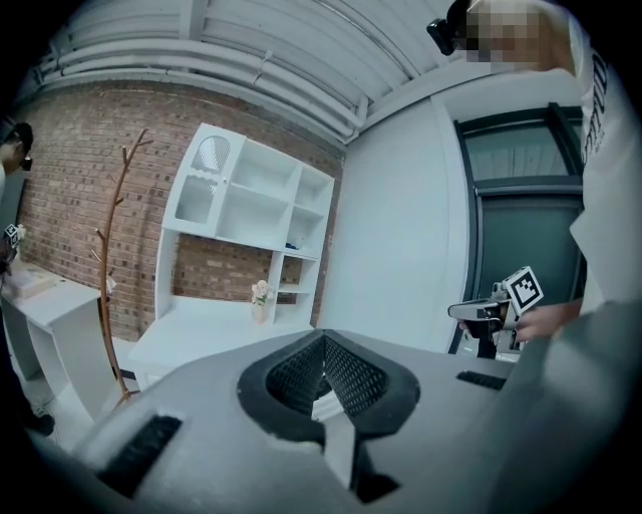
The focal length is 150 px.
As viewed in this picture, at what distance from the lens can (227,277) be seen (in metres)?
1.02

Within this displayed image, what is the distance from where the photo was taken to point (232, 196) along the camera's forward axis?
90.6 cm

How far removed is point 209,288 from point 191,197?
65.8 centimetres

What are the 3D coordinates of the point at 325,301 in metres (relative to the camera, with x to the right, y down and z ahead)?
(0.036, 0.461, 1.479)

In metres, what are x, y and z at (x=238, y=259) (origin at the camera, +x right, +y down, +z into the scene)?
(-0.634, 0.028, 1.063)

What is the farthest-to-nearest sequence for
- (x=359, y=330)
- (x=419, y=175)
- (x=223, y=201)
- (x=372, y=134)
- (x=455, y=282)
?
(x=372, y=134)
(x=359, y=330)
(x=419, y=175)
(x=223, y=201)
(x=455, y=282)

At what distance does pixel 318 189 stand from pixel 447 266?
1116 mm

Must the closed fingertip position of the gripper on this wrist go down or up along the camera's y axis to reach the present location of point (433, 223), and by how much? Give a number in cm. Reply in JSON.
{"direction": "up", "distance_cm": 24.7}

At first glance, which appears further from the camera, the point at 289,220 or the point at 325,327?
the point at 325,327

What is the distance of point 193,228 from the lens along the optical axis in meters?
0.64

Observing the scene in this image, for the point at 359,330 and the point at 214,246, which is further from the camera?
the point at 359,330

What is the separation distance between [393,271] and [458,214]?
1.725ft

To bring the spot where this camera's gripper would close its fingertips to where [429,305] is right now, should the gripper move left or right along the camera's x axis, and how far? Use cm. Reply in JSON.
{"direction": "right", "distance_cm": 60.3}

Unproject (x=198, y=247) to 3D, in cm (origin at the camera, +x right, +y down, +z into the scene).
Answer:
(-87.4, -5.9, 89.5)

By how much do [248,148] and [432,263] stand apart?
1.36 meters

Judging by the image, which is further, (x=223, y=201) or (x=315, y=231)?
(x=315, y=231)

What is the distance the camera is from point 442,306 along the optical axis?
65.2 centimetres

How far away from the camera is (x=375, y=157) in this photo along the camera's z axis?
1.22 m

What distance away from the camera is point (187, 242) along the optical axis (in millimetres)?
850

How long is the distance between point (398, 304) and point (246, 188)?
1.17m

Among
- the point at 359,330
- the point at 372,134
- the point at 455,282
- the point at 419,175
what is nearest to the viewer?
the point at 455,282

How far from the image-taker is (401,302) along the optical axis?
2.852ft

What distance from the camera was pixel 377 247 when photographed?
1.09m

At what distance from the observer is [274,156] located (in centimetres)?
90.2

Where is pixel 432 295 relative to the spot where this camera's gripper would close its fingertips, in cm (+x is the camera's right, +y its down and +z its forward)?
(61.6, 17.1, 61.7)

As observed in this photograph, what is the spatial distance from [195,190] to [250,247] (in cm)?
57.1

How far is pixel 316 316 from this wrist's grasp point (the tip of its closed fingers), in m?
1.52
